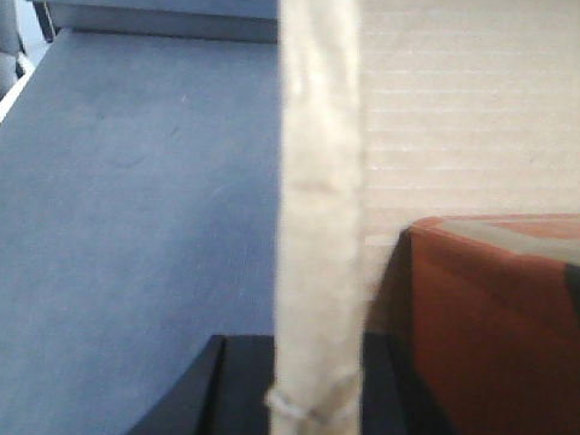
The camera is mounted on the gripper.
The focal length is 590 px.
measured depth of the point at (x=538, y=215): 25 centimeters
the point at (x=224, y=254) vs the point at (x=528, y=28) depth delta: 36 centimeters
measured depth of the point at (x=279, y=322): 7 centimeters
